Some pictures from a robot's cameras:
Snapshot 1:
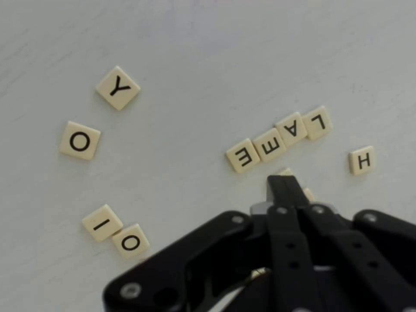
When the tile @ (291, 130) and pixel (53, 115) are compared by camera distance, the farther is the tile @ (291, 130).
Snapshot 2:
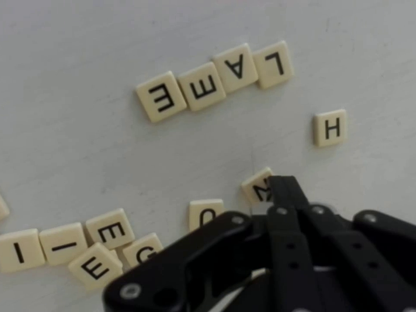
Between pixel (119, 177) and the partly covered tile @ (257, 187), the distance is 74 mm.
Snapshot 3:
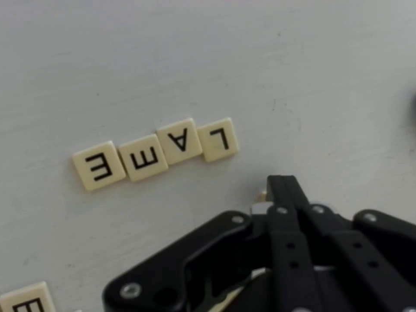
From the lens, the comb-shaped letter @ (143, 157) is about 153 mm away.
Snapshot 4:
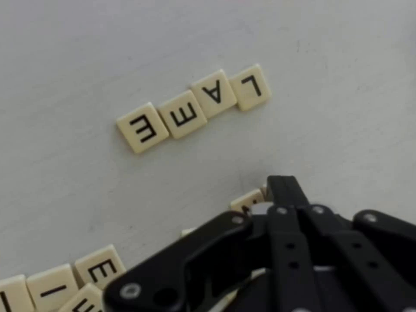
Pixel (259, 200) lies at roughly 174 mm from the camera.
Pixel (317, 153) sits 183 mm from the camera.
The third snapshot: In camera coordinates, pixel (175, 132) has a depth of 156 mm.
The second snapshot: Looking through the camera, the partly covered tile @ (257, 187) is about 177 mm away.
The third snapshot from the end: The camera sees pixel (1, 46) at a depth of 133 mm.
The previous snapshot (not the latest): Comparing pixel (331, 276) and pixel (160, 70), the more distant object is pixel (160, 70).
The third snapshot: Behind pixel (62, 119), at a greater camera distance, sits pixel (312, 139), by 36 mm.
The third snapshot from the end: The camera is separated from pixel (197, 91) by 153 mm.
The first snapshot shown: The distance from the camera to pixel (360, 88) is 223 mm.
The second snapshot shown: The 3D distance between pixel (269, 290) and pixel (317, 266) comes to 23 mm.
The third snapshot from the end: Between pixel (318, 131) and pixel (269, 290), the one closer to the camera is pixel (269, 290).
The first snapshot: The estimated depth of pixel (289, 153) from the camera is 224 mm.
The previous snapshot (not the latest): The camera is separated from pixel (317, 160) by 183 mm.
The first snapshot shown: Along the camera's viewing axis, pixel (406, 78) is 229 mm out.
